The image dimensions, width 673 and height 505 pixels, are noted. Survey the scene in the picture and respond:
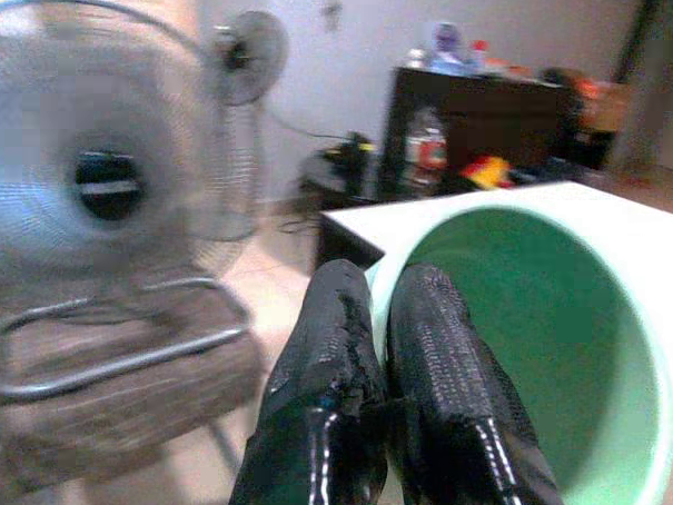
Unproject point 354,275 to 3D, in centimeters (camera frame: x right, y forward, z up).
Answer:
(0.3, 8.4, -0.4)

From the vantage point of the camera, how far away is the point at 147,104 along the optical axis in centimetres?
58.0

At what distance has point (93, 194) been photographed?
0.576m

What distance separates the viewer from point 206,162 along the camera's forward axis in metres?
0.637

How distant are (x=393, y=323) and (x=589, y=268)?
5.1 cm

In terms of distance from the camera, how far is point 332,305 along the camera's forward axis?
7.4 centimetres

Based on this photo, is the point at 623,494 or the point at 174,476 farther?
the point at 174,476

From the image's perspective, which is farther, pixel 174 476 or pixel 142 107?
pixel 174 476

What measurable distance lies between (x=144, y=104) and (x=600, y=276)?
23.65 inches

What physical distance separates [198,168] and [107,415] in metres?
0.371

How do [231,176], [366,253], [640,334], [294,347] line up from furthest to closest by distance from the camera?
[231,176] > [366,253] > [640,334] > [294,347]

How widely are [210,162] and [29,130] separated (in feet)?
0.704

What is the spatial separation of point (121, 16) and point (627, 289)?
651 mm

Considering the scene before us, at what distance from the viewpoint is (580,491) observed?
94mm

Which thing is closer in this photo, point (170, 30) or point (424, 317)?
point (424, 317)

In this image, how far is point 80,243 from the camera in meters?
0.623

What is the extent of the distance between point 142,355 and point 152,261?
143 mm

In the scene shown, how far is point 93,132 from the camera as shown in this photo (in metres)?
0.564

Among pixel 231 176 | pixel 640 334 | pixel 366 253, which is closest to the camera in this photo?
pixel 640 334

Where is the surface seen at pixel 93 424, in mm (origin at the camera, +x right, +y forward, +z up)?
(-338, 637, -240)

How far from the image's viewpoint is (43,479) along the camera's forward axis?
24.72 inches

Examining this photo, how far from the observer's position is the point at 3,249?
0.591 meters

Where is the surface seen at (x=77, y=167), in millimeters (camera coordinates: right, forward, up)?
(-323, 568, 106)
